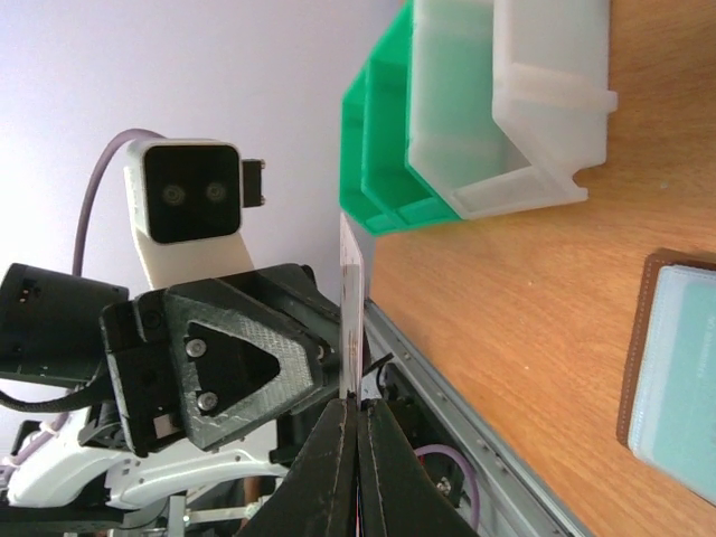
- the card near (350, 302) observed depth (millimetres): 91
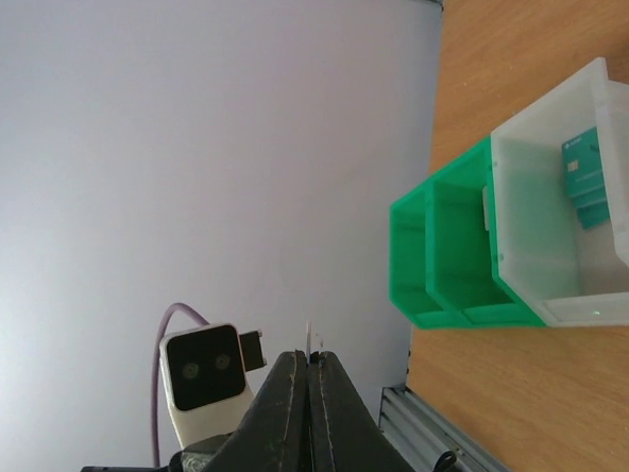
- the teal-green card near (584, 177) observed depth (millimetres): 367
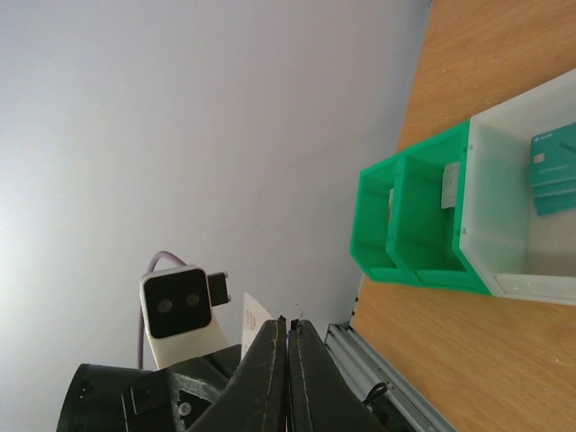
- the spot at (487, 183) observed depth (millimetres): 352
